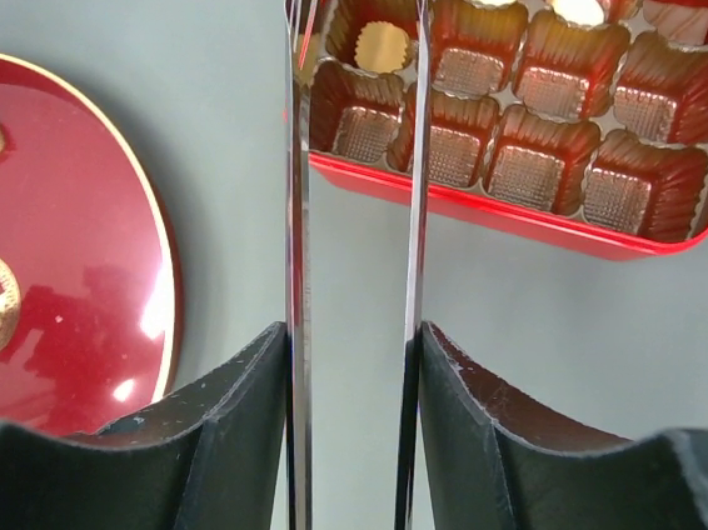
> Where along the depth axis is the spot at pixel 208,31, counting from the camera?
approx. 290 mm
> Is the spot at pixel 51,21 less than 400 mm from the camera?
yes
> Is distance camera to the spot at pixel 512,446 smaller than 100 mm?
yes
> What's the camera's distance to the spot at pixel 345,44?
approx. 238 mm
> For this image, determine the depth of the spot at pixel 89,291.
approx. 291 mm
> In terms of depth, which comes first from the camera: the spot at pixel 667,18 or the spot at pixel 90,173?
the spot at pixel 667,18
